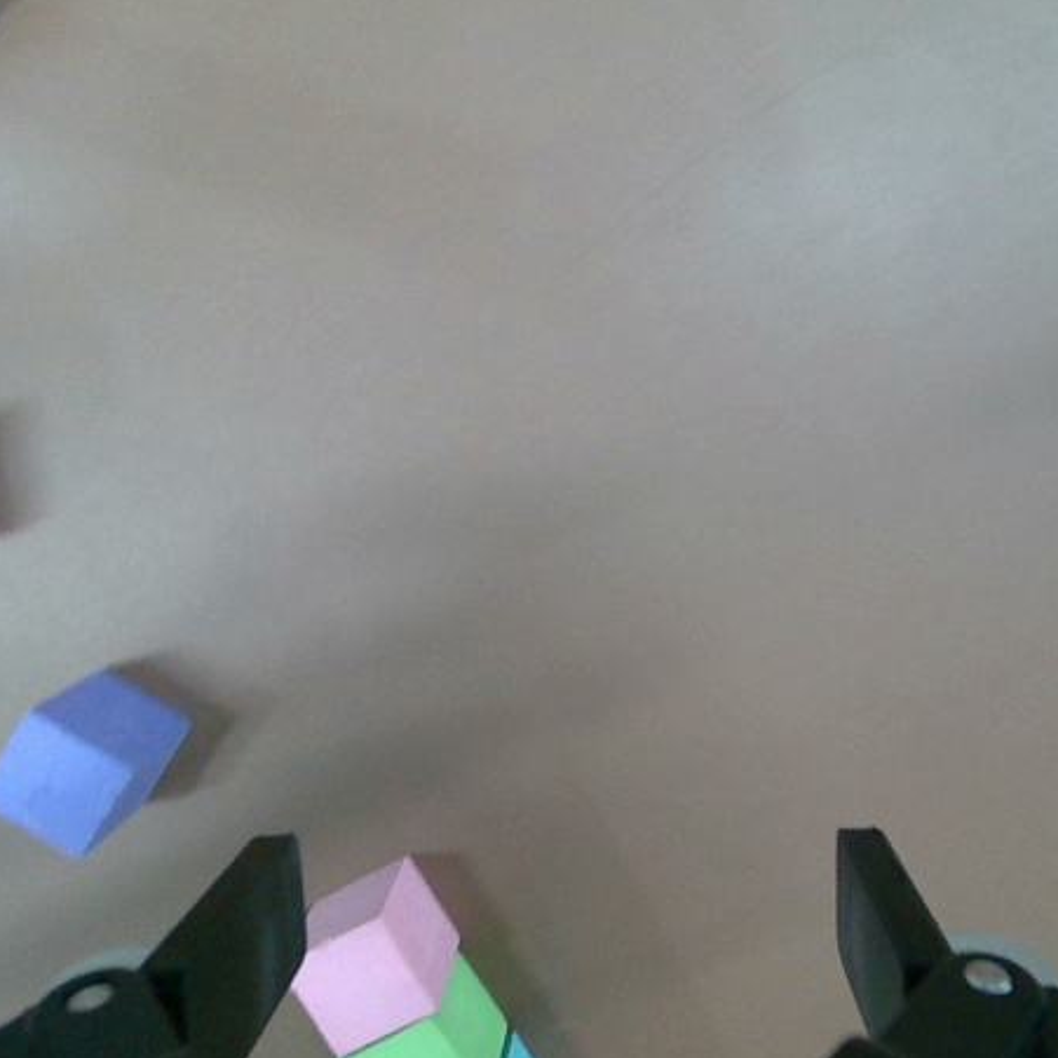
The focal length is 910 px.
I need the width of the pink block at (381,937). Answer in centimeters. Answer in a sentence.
The real-world width of the pink block at (381,937) is close to 8.6 cm.
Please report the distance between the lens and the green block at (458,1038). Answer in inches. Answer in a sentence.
The green block at (458,1038) is at a depth of 18.5 in.
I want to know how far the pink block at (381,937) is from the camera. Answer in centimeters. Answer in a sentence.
Along the camera's viewing axis, the pink block at (381,937) is 44.9 cm out.
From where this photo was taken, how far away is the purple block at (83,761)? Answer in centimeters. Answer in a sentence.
The purple block at (83,761) is at a depth of 43.4 cm.
